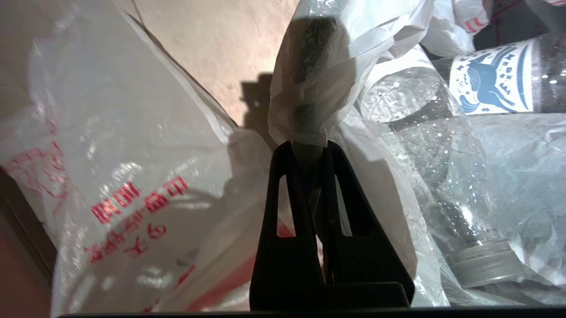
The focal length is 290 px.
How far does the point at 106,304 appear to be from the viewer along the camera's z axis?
1.014 feet

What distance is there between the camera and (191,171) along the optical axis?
309mm

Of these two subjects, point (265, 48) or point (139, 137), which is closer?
point (139, 137)

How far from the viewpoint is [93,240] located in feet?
0.955

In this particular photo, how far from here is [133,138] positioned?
0.287 metres

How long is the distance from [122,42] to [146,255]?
0.240m

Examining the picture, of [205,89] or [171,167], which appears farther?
[205,89]

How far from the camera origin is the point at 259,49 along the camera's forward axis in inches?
14.79

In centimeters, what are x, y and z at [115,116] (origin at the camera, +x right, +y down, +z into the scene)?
(-16.6, -4.4, 28.9)

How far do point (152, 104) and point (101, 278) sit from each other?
0.190 meters

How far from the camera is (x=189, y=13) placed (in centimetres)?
37.3

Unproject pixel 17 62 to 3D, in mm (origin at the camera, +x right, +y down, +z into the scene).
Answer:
(-368, -136, 404)

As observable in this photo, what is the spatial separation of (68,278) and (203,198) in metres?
0.162

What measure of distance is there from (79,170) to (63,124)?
2.08 inches

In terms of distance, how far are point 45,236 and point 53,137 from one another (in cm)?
21.7

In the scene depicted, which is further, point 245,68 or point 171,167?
point 245,68

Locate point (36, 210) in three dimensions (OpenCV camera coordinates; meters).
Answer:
(-0.383, 0.079, 0.451)

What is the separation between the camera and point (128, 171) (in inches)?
11.00

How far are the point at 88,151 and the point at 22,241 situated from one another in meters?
0.282

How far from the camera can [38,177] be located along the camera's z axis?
351mm

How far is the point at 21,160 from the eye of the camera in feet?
1.187
